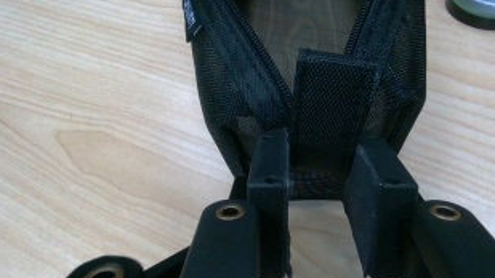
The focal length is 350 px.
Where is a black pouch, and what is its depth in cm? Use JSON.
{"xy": [305, 26], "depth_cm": 20.9}
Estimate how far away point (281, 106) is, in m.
0.091
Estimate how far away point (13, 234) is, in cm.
15.2
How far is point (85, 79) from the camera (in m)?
0.203
